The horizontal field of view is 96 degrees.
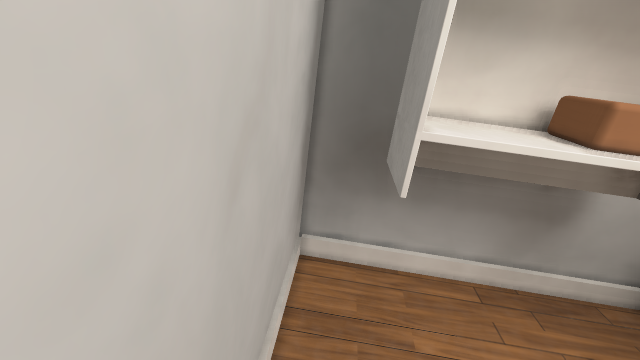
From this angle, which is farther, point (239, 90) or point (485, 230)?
point (485, 230)

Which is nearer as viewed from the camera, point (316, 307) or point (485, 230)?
point (316, 307)

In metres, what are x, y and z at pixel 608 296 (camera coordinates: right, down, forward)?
(1.323, 0.534, 1.326)

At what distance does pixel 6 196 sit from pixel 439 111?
1.104 m

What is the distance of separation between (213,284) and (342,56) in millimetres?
1007

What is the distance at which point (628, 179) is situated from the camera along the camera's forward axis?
1057mm

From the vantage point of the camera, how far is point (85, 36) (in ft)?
0.477

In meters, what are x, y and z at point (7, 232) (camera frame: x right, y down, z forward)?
(-0.133, 0.022, 0.123)

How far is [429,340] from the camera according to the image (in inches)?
41.13

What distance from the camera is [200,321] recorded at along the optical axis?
1.145 feet

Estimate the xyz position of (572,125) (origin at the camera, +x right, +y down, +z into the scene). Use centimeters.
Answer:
(75.2, -16.2, 86.0)

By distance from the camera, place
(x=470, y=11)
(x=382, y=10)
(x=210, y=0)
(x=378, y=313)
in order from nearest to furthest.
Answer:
(x=210, y=0) < (x=470, y=11) < (x=382, y=10) < (x=378, y=313)

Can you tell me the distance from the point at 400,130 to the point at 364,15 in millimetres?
476

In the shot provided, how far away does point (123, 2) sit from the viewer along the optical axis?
16.5 cm

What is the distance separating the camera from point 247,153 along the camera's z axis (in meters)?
0.432

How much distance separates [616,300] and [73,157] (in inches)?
78.10

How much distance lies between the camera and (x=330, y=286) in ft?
4.058

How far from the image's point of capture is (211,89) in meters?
0.288

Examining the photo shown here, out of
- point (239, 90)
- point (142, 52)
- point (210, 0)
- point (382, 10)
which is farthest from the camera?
point (382, 10)

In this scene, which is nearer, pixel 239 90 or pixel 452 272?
pixel 239 90

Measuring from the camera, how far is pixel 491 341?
1073 mm

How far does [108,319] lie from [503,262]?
161.1 centimetres

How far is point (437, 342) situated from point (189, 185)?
1.107 meters
